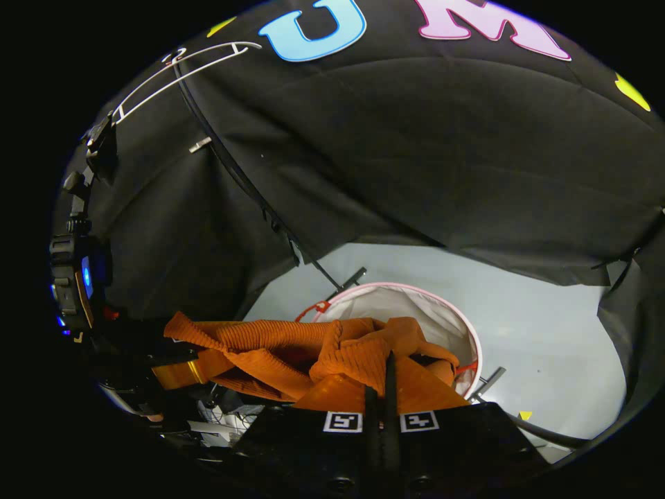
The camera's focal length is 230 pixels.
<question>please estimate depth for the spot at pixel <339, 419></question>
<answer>~0.060 m</answer>
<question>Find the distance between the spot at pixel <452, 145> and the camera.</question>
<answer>~0.430 m</answer>
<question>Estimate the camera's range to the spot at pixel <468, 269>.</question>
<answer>~0.864 m</answer>
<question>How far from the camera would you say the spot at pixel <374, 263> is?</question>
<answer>~1.184 m</answer>
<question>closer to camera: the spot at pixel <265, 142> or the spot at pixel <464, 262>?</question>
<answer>The spot at pixel <265, 142></answer>
